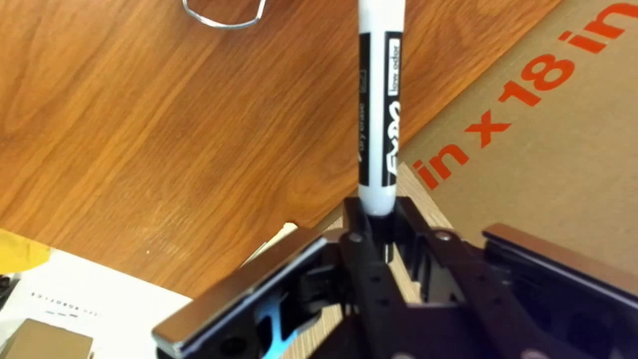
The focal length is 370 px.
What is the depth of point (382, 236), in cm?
16.2
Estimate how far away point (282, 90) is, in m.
0.23
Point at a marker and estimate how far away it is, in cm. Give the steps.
Location: (380, 109)
Endpoints: (359, 110), (400, 110)
Span in the image = 400 - 359 = 41 px
True span ≈ 1.6 cm
Distance = focal length · true span / span in the image = 370 · 1.6 / 41 = 14.4 cm
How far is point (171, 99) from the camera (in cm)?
22.7
